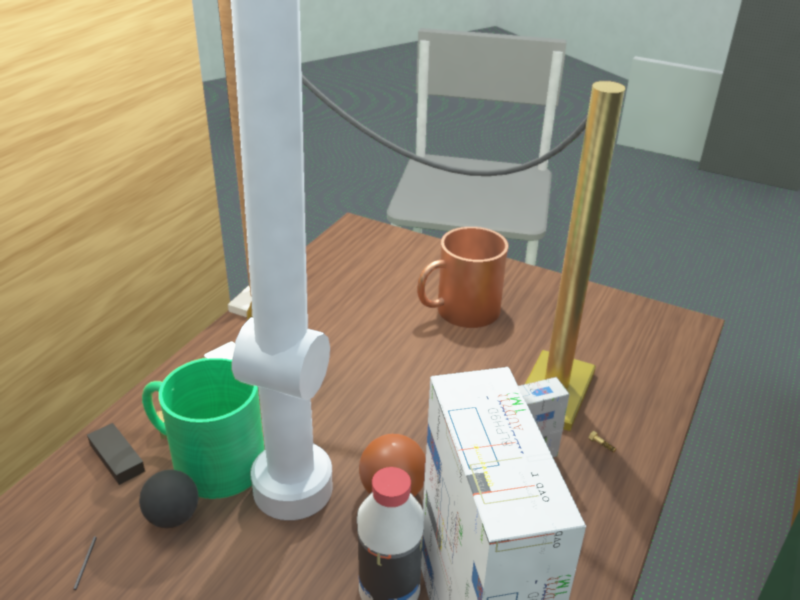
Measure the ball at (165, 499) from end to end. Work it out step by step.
True span ~ 5.1 cm
Opposite edges: (139, 499), (197, 499)
Span in pixels = 197 - 139 = 58 px
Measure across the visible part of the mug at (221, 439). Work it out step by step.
True span ~ 13.6 cm
Opposite edges: (184, 365), (246, 488)
Span in pixels = sqrt((246 - 184)**2 + (488 - 365)**2) = 138 px
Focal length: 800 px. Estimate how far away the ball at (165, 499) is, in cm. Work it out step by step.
Distance = focal length * true span / span in pixels = 800 * 5.1 / 58 = 70.3 cm
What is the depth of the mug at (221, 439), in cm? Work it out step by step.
Distance = focal length * true span / span in pixels = 800 * 13.6 / 138 = 78.8 cm
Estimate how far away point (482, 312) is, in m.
1.001
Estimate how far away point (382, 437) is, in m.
0.765
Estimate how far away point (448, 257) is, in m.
0.971
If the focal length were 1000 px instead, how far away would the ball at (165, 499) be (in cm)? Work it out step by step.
Distance = focal length * true span / span in pixels = 1000 * 5.1 / 58 = 87.9 cm
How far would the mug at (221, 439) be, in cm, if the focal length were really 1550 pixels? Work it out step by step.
Distance = focal length * true span / span in pixels = 1550 * 13.6 / 138 = 152.8 cm
